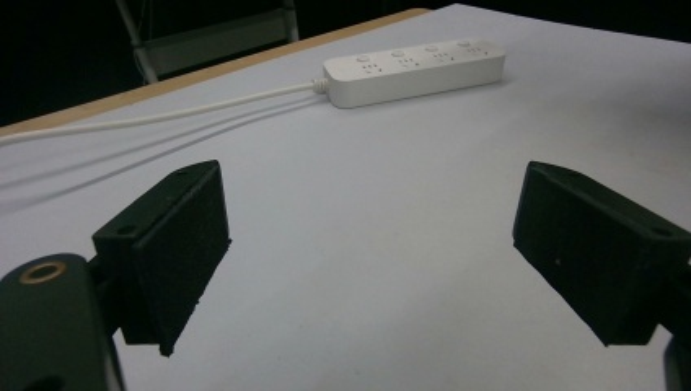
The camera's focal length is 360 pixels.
Q: What is the true length of the white power strip at pixel [390, 75], not its size in pixels?
A: 19.4 cm.
Q: So how far away from us is the white power strip at pixel [390, 75] in this picture?
A: 36.3 cm.
